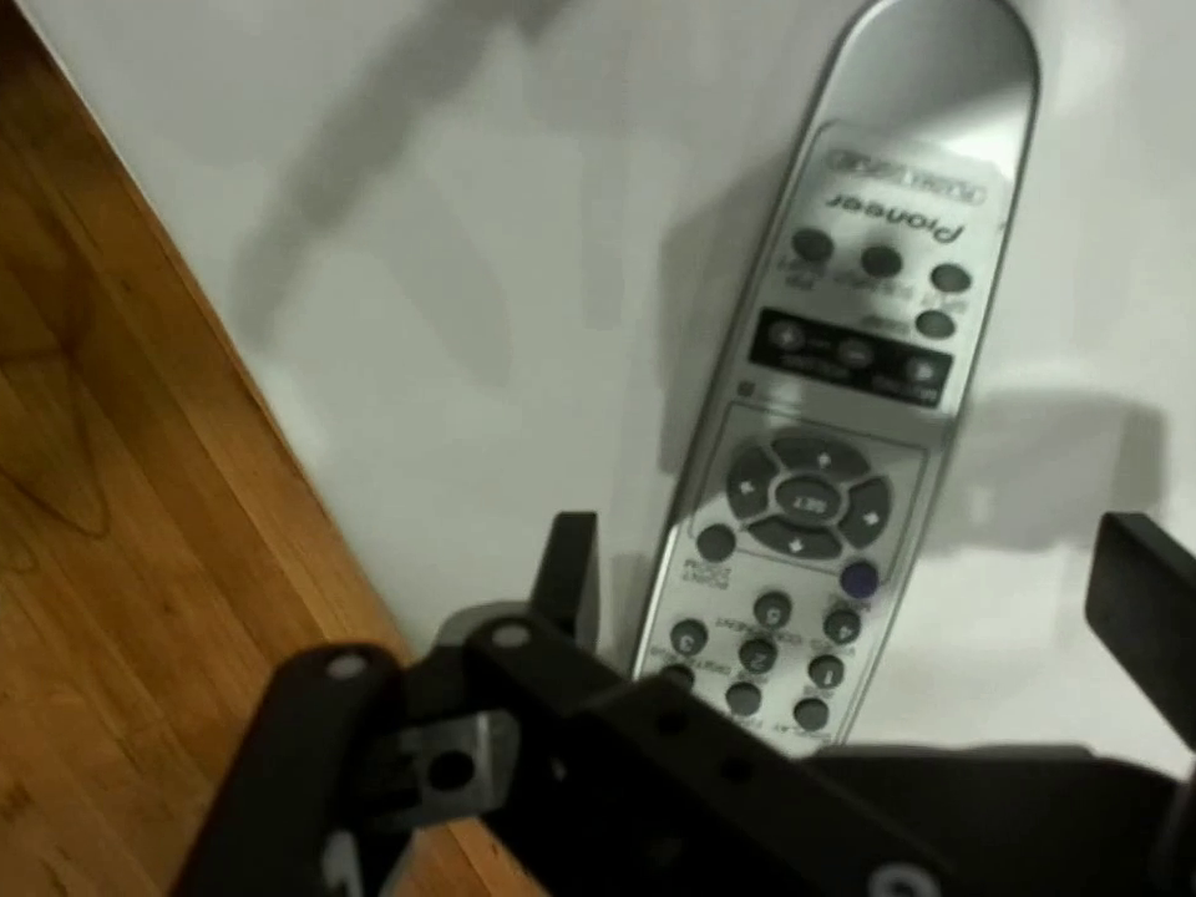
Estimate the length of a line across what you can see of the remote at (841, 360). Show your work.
Real span ≈ 4.7 cm
Edges: (732, 327), (962, 398)
Span in pixels = √((962 − 732)² + (398 − 327)²) = 241 px
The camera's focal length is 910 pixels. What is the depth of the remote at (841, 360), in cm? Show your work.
Distance from the camera = focal length × real span / span in pixels = 910 × 4.7 / 241 = 17.7 cm
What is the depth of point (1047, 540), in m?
0.192
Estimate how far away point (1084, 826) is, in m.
0.086
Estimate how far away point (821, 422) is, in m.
0.182
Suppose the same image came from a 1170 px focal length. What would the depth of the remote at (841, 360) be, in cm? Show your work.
Distance from the camera = focal length × real span / span in pixels = 1170 × 4.7 / 241 = 22.8 cm
